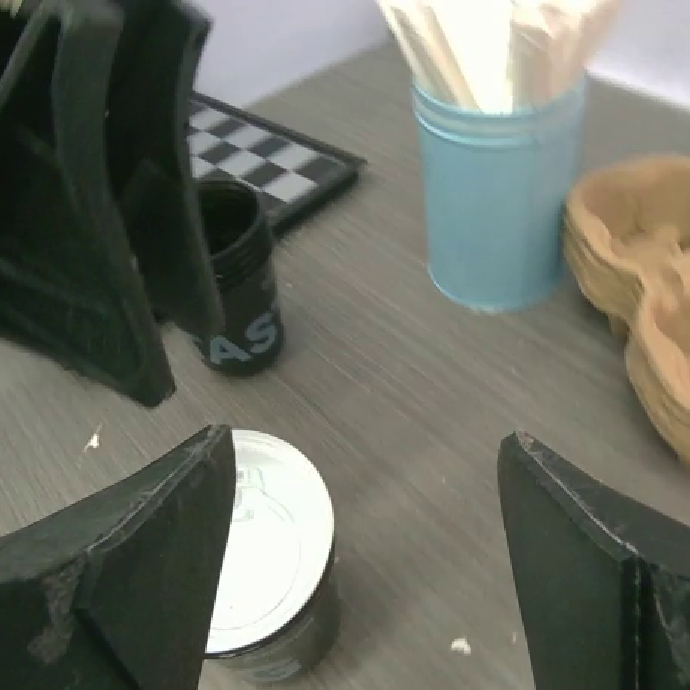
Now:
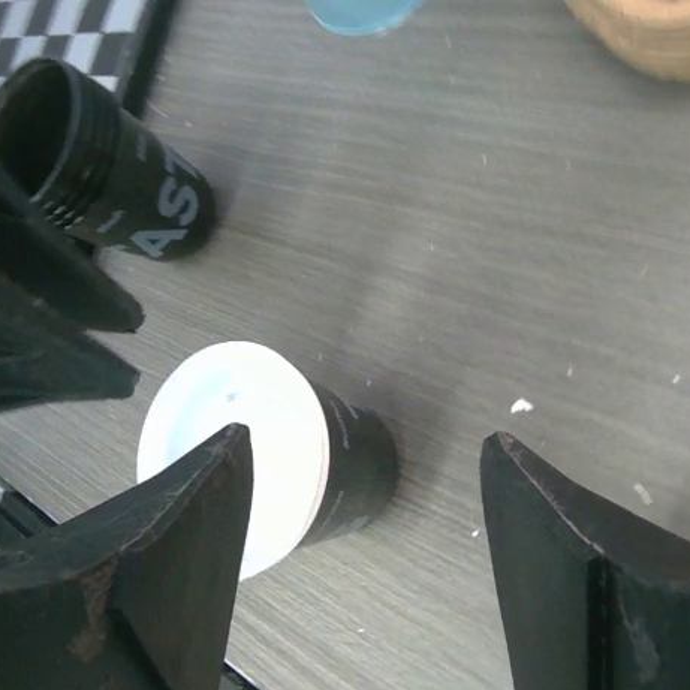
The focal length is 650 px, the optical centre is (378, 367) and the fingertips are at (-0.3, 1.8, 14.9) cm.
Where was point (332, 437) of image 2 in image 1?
[327, 563]
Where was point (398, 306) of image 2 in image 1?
[393, 510]
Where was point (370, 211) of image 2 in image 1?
[405, 426]
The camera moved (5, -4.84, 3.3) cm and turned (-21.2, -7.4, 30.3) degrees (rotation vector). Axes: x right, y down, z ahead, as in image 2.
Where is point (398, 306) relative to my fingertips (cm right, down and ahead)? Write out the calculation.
In image 1: (393, 510)
Lens distortion: small
Corrected for the turn = (393, 510) rotated by (21.2, 7.4, -30.3) degrees = (482, 228)
Shift in x = 482 - 398 = 84 px
Pixels from centre = 482 - 378 = 104 px
Depth = (focal length × move right - pixels from centre × move ahead) / shift = (650 × 5 - 104 × 3.3) / 84 = (3250 - 343.2) / 84 = 2906.8 / 84 = 34.6 cm
Right of the camera = (x - centre x) × depth / focal length = (398 - 378) × 34.6 / 650 = 1.1 cm
Down from the camera = (y - centre y) × depth / focal length = (306 - 367) × 34.6 / 650 = -3.2 cm
Offset = (right, down, depth) - fingertips = (1.1, -3.2, 34.6) - (-0.3, 1.8, 14.9) = (1.4, -5.0, 19.7) cm
Between the fingers? no
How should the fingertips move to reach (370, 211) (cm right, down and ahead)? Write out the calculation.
In image 1: (405, 426)
Lens distortion: small
Corrected for the turn = (405, 426) rotated by (21.2, 7.4, -30.3) degrees = (452, 144)
Shift in x = 452 - 370 = 82 px
Pixels from centre = 452 - 378 = 74 px
Depth = (focal length × move right - pixels from centre × move ahead) / shift = (650 × 5 - 74 × 3.3) / 82 = (3250 - 244.2) / 82 = 3005.8 / 82 = 36.7 cm
Right of the camera = (x - centre x) × depth / focal length = (370 - 378) × 36.7 / 650 = -0.5 cm
Down from the camera = (y - centre y) × depth / focal length = (211 - 367) × 36.7 / 650 = -8.8 cm
Offset = (right, down, depth) - fingertips = (-0.5, -8.8, 36.7) - (-0.3, 1.8, 14.9) = (-0.2, -10.6, 21.8) cm
Between the fingers? no
